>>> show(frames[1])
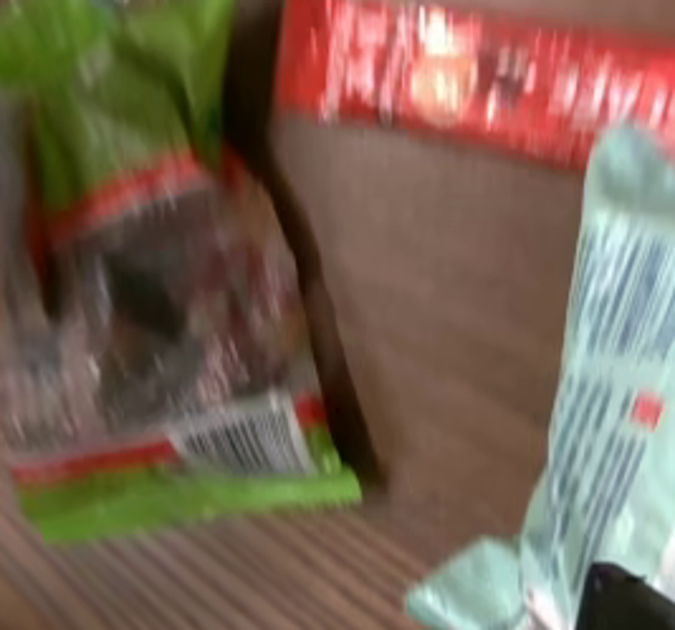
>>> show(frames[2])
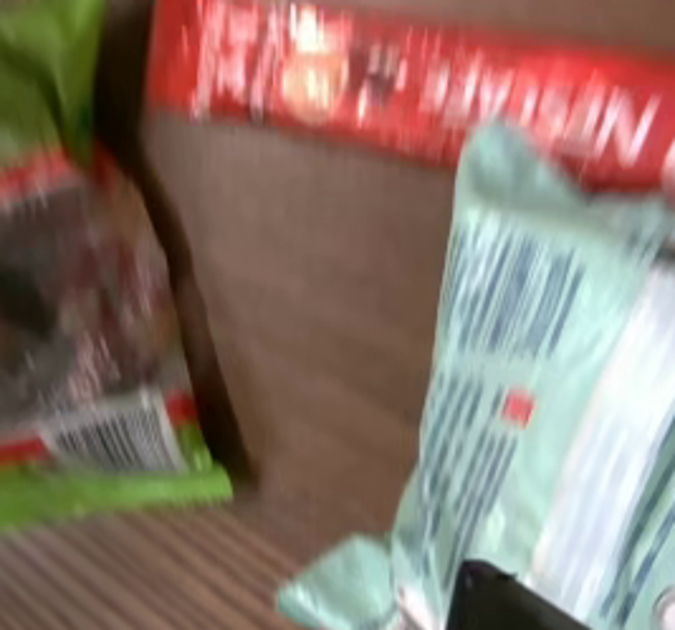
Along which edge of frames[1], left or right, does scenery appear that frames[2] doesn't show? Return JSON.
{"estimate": "left"}
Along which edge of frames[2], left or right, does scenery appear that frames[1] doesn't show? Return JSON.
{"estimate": "right"}
